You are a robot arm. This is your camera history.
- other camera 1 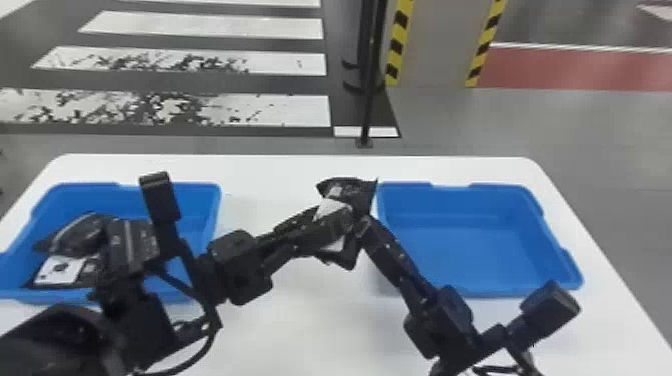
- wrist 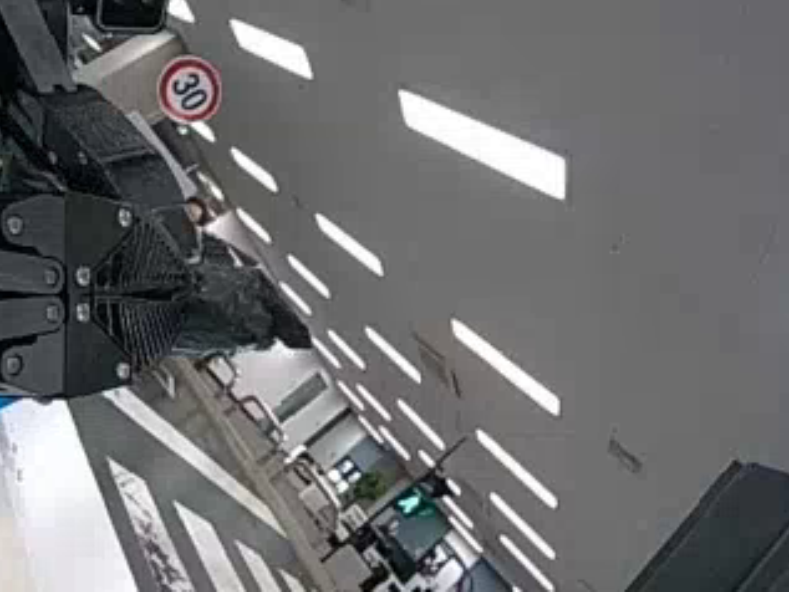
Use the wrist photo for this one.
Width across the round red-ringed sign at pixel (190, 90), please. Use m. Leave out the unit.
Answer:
0.43
